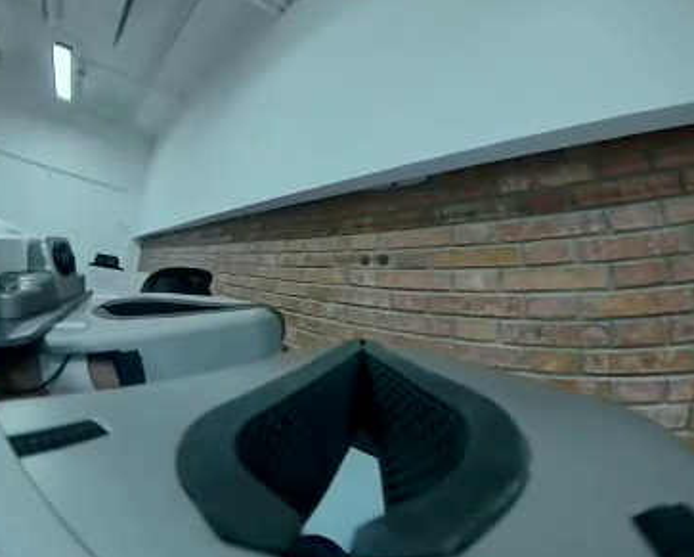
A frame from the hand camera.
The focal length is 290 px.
Could you estimate how far the surface at (x=610, y=119) is from the camera in inches?
=> 13.9
Camera-to-surface at (x=190, y=280) range in inches?
=> 41.0
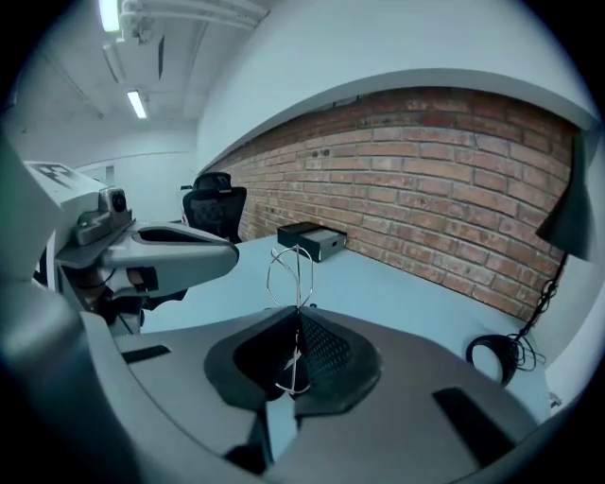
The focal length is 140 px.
Could you estimate how far the surface at (x=196, y=244) is from the camera in inches?
=> 4.0
Camera-to-surface at (x=285, y=111) range in inches?
=> 22.9
